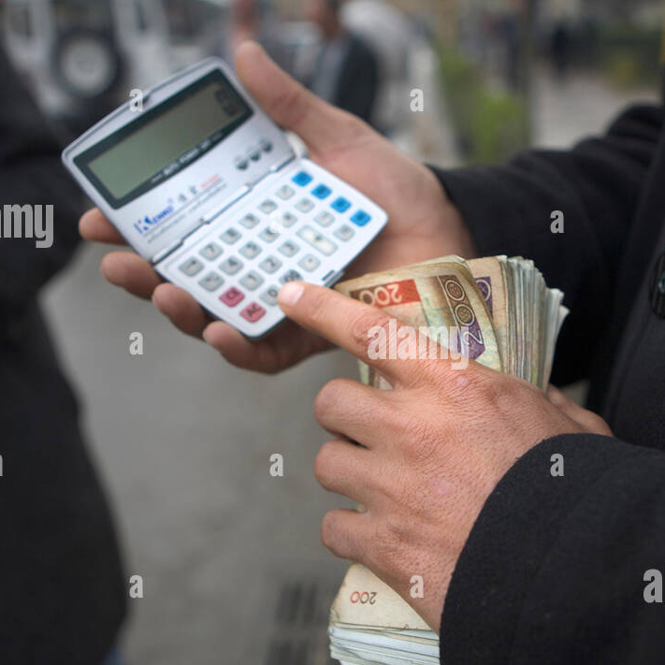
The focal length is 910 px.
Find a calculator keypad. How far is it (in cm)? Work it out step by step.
Location: (277, 233)
Opposite edges: (197, 294), (353, 196)
Apparent size = sqrt((353 - 197)**2 + (294 - 196)**2) = 184 px
Physical size ~ 6.5 cm
Distance from the camera = focal length * physical size / apparent size = 910 * 6.5 / 184 = 32.1 cm
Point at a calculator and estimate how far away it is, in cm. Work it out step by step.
Location: (219, 196)
Opposite edges: (100, 122), (340, 275)
Apparent size = sqrt((340 - 100)**2 + (275 - 122)**2) = 285 px
Physical size ~ 10.0 cm
Distance from the camera = focal length * physical size / apparent size = 910 * 10.0 / 285 = 31.9 cm
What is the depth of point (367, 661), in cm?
24.5
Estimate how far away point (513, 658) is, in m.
0.202
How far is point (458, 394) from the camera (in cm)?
22.8
